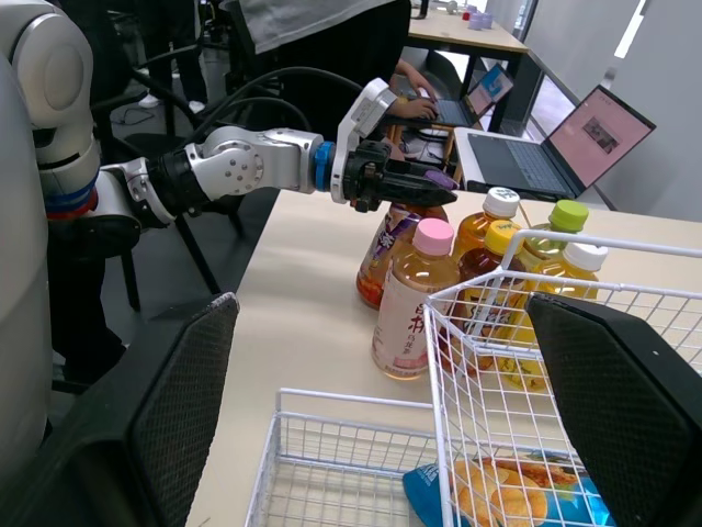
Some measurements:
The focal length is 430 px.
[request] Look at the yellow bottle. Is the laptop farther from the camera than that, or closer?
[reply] farther
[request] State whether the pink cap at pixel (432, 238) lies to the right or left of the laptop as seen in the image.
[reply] left
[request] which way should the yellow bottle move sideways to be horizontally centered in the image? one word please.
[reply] left
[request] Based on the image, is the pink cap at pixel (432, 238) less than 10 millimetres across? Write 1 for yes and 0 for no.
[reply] 0
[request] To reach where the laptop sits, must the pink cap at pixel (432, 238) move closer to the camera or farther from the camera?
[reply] farther
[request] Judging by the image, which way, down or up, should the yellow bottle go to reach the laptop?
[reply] up
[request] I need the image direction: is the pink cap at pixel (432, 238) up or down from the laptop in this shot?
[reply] down
